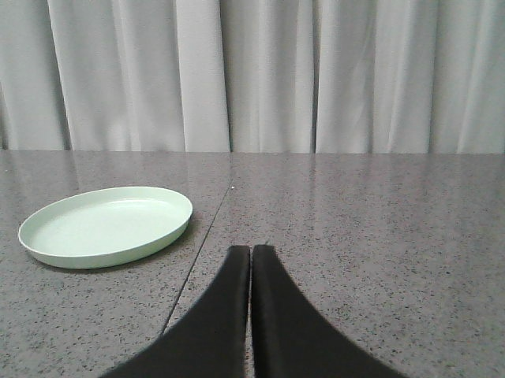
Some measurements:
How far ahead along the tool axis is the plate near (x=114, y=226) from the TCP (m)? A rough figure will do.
Estimated 0.31 m.
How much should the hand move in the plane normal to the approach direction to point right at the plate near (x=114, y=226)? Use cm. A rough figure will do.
It's 16 cm to the left and 15 cm down in the gripper's frame.
